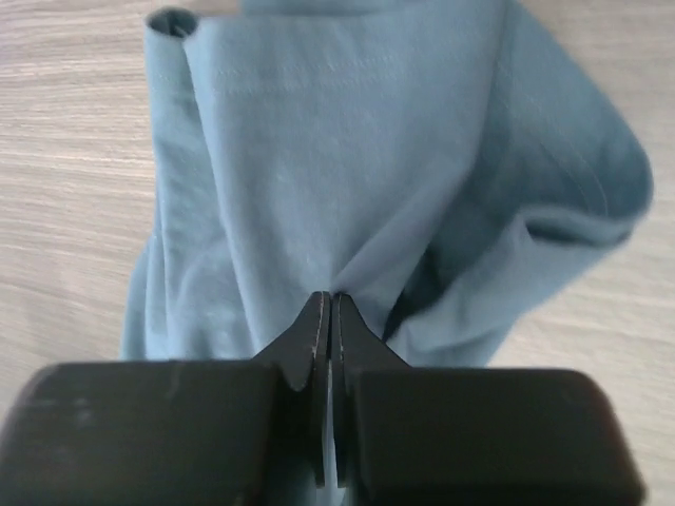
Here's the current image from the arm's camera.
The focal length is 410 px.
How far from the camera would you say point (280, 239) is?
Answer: approximately 0.169 m
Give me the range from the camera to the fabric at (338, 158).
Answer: approximately 0.158 m
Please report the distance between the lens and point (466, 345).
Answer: approximately 0.171 m
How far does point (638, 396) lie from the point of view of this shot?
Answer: approximately 0.161 m
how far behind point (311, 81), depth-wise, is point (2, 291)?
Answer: approximately 0.171 m
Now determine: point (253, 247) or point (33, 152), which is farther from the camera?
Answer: point (33, 152)
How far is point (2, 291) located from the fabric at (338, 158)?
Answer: approximately 0.322 m
